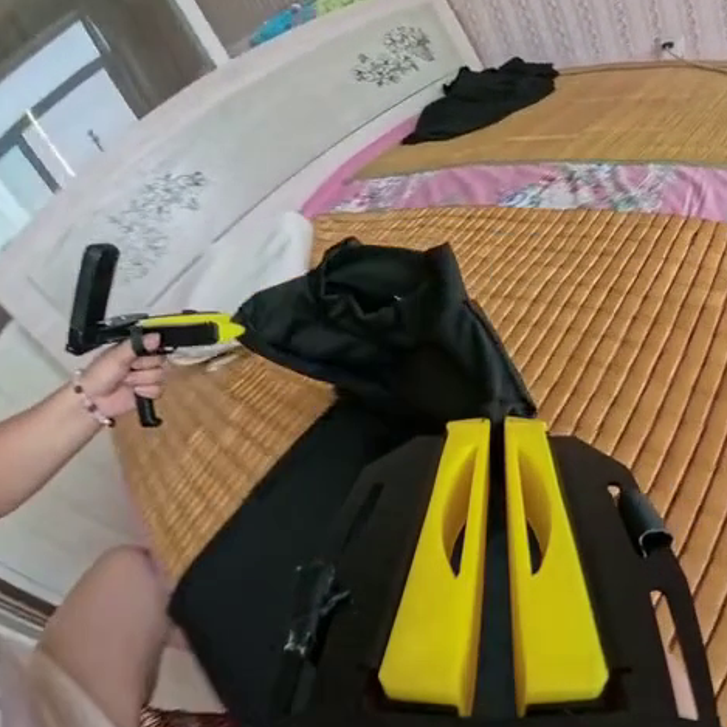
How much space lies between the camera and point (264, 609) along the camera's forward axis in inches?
16.92

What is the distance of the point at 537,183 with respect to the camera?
2.496ft

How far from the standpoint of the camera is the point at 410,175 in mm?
1125

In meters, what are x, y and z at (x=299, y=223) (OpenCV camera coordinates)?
(-0.137, -0.282, 0.883)

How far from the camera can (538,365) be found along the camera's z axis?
0.458m

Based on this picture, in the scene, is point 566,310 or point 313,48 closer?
point 566,310

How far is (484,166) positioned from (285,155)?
67.4cm

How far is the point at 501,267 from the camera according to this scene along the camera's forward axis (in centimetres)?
62.4

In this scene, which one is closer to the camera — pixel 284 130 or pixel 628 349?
pixel 628 349

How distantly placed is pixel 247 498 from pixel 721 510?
541 mm

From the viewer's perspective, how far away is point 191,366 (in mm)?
1000

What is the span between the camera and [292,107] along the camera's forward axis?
129.3 centimetres

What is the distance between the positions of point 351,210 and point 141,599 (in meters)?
0.985

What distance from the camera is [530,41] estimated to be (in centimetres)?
136.2

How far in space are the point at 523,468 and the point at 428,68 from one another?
1.810 m

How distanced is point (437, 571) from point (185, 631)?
568 mm

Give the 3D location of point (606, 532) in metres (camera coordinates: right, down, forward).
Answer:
(0.045, 0.032, 0.069)

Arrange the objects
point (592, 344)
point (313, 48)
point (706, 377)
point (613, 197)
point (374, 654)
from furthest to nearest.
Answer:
point (313, 48) > point (613, 197) > point (592, 344) > point (706, 377) > point (374, 654)

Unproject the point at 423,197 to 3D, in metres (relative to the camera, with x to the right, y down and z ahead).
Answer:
(0.123, -0.381, 0.962)

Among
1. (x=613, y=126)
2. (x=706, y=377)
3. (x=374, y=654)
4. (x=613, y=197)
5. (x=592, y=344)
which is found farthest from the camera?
(x=613, y=126)

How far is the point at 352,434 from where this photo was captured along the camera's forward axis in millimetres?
520

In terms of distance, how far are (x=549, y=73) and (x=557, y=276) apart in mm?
1170

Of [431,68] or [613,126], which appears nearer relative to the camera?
[613,126]
